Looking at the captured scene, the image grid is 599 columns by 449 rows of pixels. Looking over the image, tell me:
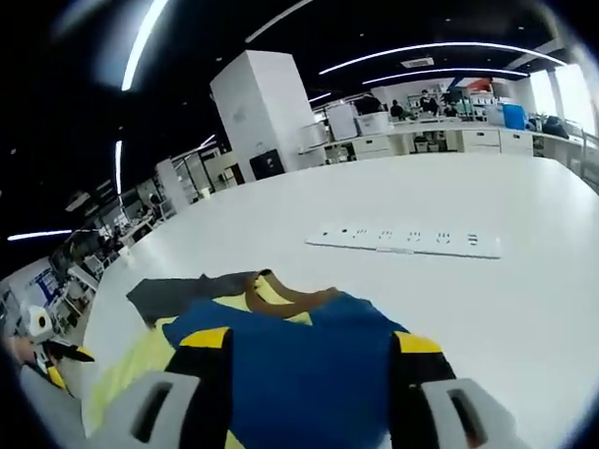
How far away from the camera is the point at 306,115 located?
2.814 metres

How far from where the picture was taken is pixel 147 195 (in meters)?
4.735

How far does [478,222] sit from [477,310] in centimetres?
16.5

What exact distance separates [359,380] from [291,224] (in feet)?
1.147

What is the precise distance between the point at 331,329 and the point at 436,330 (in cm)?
9.2

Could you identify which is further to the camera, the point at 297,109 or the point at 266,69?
the point at 297,109

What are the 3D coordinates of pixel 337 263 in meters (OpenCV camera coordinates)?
(0.050, 0.051, 0.265)

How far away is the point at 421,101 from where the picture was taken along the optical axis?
3.901 meters

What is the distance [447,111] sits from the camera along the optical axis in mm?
3703

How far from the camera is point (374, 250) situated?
264mm

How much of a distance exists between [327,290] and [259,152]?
9.127 feet

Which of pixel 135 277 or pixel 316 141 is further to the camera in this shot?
pixel 316 141

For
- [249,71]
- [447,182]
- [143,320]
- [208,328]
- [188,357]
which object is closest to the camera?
[188,357]

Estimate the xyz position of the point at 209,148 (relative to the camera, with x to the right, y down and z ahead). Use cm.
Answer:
(-265.8, -224.4, 540.1)

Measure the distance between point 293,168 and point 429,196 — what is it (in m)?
2.411

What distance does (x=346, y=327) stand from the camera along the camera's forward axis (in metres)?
0.155

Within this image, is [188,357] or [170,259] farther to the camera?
[170,259]

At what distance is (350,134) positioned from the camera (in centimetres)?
203.5

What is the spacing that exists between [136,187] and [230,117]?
13.437 feet

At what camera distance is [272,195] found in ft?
2.460

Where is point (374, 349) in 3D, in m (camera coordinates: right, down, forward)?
(0.056, 0.094, 0.128)

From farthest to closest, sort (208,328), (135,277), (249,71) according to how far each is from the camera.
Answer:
1. (249,71)
2. (135,277)
3. (208,328)

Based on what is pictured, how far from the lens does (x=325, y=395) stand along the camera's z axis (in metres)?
0.108
